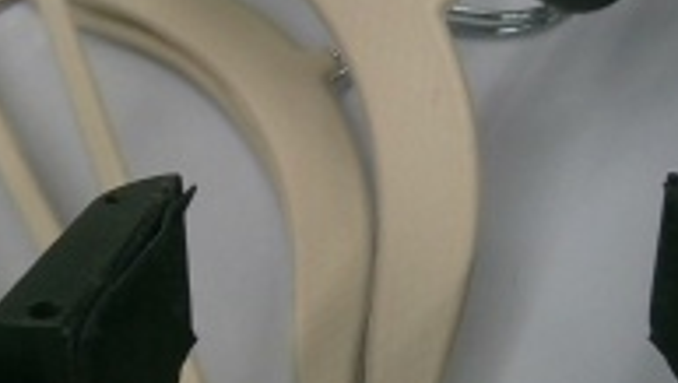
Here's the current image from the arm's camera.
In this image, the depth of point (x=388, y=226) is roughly 13.0 cm.
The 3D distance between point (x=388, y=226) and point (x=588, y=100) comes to 7.5 cm.
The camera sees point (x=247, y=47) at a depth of 18.5 cm.
